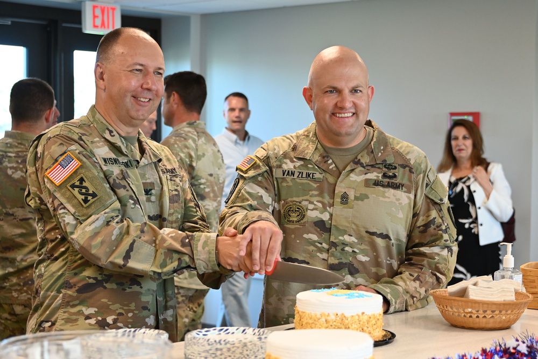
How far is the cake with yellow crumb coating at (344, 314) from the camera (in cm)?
163.5
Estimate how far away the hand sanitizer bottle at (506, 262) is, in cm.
226.6
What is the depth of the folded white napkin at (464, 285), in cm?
205.5
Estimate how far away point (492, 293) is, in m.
1.954
